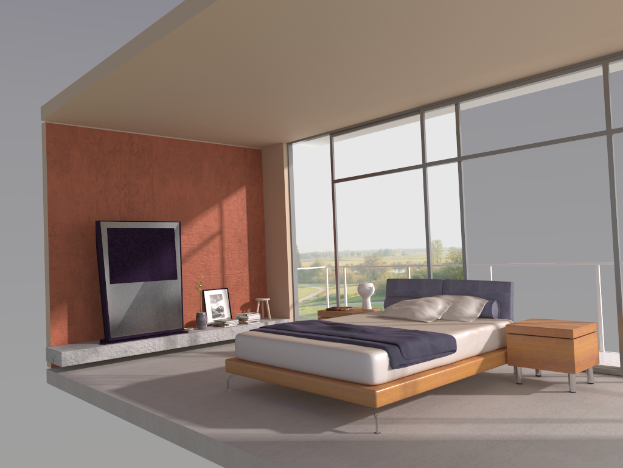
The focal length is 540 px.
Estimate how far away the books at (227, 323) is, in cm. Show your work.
Edges: (214, 323), (238, 322)
True size: about 36.9 cm
Size in pixels = sqrt((238 - 214)^2 + (323 - 322)^2) = 24 px
Distance from the camera = focal length * true size / size in pixels = 540 * 36.9 / 24 = 830.2 cm
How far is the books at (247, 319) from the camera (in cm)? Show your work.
Edges: (239, 320), (260, 318)
True size: about 32.9 cm
Size in pixels = sqrt((260 - 239)^2 + (320 - 318)^2) = 21 px
Distance from the camera = focal length * true size / size in pixels = 540 * 32.9 / 21 = 846.0 cm
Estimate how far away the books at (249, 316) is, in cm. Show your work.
Edges: (235, 316), (260, 315)
True size: about 39.2 cm
Size in pixels = sqrt((260 - 235)^2 + (316 - 315)^2) = 25 px
Distance from the camera = focal length * true size / size in pixels = 540 * 39.2 / 25 = 846.7 cm
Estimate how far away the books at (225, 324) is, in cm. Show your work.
Edges: (212, 325), (238, 322)
True size: about 38.6 cm
Size in pixels = sqrt((238 - 212)^2 + (325 - 322)^2) = 26 px
Distance from the camera = focal length * true size / size in pixels = 540 * 38.6 / 26 = 801.7 cm
